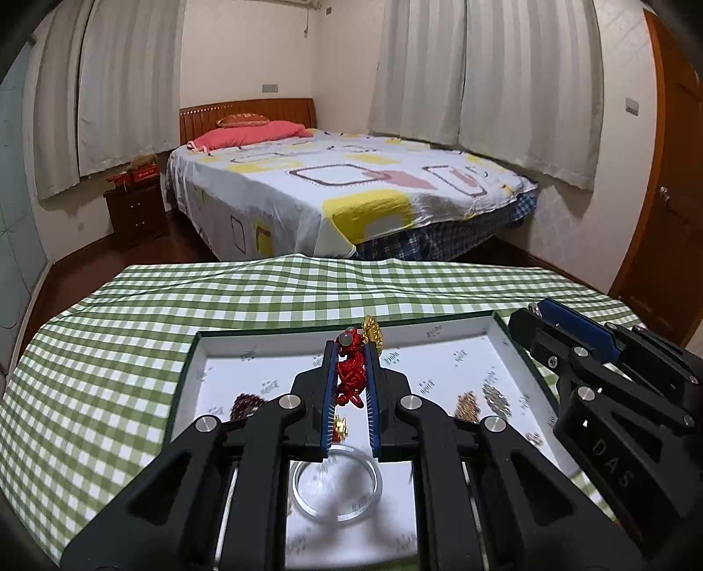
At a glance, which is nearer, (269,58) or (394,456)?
(394,456)

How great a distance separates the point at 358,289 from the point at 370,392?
295 mm

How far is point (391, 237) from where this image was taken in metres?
0.564

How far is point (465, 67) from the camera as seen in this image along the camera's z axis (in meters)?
1.197

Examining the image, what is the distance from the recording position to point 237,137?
160.3 cm

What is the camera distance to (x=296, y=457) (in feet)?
0.214

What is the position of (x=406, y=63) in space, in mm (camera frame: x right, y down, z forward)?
(378, -1528, 1401)

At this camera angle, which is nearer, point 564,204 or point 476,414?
point 476,414

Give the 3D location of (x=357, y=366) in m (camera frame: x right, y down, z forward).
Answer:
(0.002, 0.036, 0.114)

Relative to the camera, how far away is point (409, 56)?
1.342 metres

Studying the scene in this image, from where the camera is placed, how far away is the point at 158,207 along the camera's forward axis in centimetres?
156.1

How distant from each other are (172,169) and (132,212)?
0.429 m

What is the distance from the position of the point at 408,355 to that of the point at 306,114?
2803mm

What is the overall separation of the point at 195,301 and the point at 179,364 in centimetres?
10.5

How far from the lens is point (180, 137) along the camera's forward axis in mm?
1631

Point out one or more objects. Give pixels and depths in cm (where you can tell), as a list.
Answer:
- tray [505,325]
- gold charm [372,333]: 13.2 cm
- dark wood floor [110,250]

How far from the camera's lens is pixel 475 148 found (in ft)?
4.631

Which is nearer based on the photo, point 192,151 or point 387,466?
point 387,466
